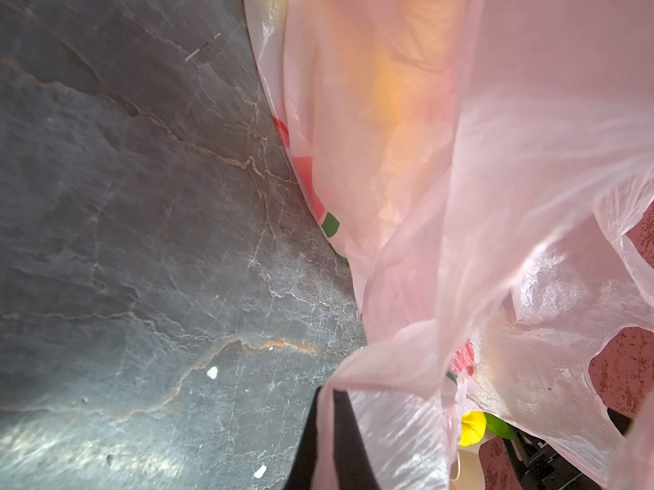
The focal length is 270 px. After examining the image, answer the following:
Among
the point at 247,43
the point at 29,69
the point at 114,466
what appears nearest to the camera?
the point at 29,69

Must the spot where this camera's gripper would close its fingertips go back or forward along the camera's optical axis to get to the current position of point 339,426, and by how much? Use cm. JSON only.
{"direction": "back", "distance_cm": 2.0}

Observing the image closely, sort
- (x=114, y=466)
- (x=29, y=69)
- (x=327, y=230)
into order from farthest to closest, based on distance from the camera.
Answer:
(x=327, y=230), (x=114, y=466), (x=29, y=69)

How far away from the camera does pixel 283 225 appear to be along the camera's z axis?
17.7 cm

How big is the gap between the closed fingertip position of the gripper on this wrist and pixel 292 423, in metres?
0.125

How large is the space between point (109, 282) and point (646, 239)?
0.942m

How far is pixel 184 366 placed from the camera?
0.139 metres

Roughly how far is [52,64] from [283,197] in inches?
4.26

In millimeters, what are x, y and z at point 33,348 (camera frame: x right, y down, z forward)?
(-104, 34, 100)

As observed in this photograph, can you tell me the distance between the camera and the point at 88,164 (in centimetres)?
10.6

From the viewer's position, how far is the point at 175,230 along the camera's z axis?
0.430ft

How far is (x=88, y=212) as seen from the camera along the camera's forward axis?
0.354 feet

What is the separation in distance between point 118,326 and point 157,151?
2.84 inches

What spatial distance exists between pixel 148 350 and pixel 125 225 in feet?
0.176

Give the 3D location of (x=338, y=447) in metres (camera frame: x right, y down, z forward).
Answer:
(0.003, 0.046, 0.068)

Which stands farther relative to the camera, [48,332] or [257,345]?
[257,345]

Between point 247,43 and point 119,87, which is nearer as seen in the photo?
point 119,87

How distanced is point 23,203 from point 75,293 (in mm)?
33

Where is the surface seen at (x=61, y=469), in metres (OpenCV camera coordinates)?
(-0.102, 0.081, 0.108)

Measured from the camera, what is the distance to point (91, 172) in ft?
0.352

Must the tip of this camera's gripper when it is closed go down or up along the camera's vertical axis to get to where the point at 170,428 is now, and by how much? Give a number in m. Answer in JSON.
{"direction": "down", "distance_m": 0.033}

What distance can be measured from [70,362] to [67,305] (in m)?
0.021

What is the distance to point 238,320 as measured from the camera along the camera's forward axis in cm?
15.9

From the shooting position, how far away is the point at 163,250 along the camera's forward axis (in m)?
0.128

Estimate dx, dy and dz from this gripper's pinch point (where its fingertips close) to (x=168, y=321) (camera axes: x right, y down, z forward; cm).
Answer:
(-7.5, -1.7, 3.7)

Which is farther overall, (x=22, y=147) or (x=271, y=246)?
(x=271, y=246)

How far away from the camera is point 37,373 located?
10.1 centimetres
